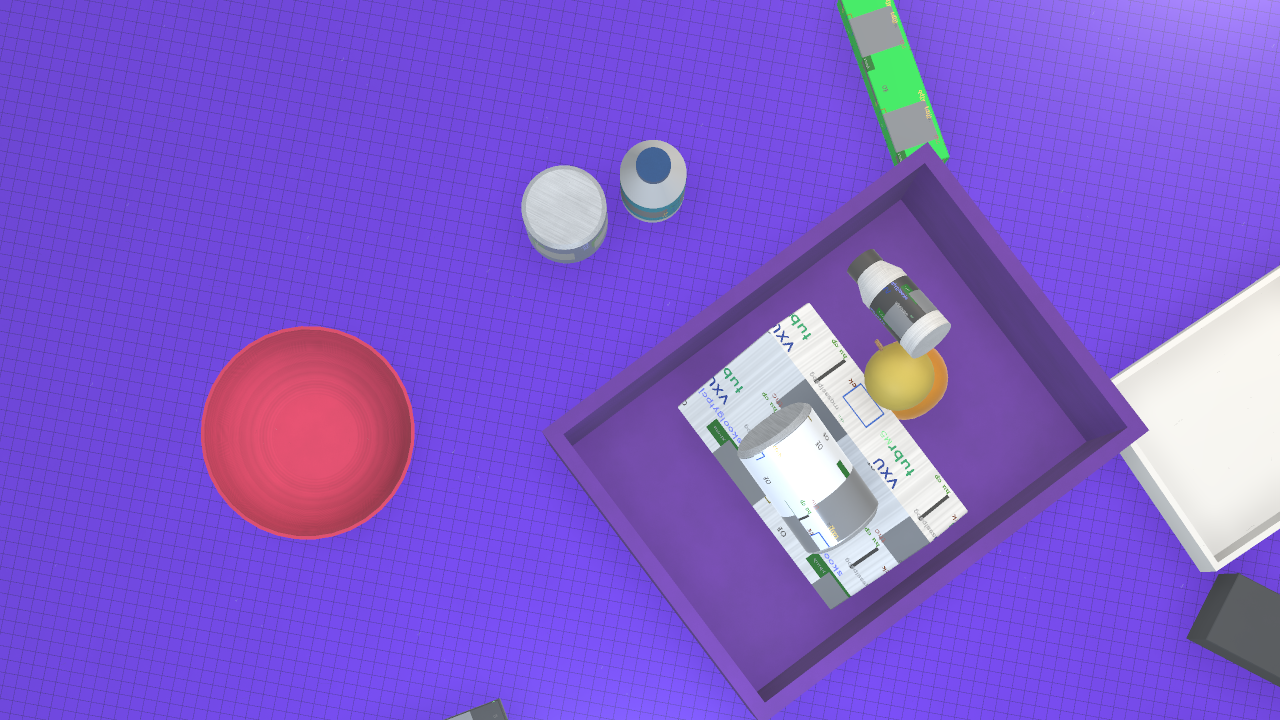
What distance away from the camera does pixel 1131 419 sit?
7.712 ft

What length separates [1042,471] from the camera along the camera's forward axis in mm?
2564

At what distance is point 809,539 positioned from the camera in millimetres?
2383

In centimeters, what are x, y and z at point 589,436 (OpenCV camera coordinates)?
(-4.5, 6.9, 256.7)

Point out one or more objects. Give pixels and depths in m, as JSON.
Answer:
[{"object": "bottle", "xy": [652, 181], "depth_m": 2.429}]

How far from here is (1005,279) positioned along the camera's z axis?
2395 millimetres

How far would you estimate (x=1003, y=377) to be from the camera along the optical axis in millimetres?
2571

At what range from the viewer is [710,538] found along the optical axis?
255.9 centimetres

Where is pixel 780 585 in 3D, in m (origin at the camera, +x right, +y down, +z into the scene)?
(0.126, 0.202, 2.556)

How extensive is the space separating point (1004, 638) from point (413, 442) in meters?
0.556

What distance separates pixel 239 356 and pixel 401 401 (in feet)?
0.484

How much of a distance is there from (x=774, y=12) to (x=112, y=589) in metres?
0.793

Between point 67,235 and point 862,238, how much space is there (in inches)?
28.31

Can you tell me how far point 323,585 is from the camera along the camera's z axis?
2.558 m

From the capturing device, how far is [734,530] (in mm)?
2560
